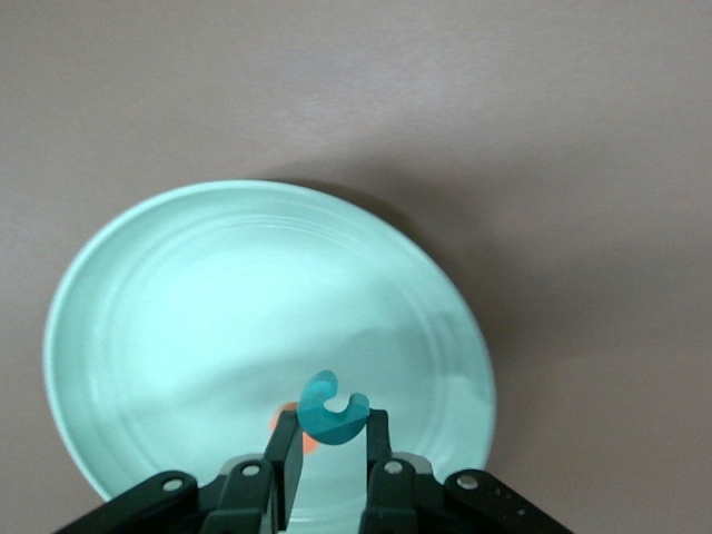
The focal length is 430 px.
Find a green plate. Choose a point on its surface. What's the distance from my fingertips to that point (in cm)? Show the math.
Where the fingertips would meet: at (332, 434), depth ≈ 16.4 cm
Green plate: at (196, 316), depth ≈ 20.0 cm
Ahead = object depth - fingertip depth = 20.0 - 16.4 = 3.6 cm
Right of the fingertips ≈ -6.5 cm
Down from the fingertips ≈ -4.1 cm
Total distance = √(ahead² + right² + down²) = √(3.6² + (-6.5)² + (-4.1)²) = 8.5 cm
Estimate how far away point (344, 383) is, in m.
0.204
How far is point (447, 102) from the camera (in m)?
0.171
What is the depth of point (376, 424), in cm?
14.6
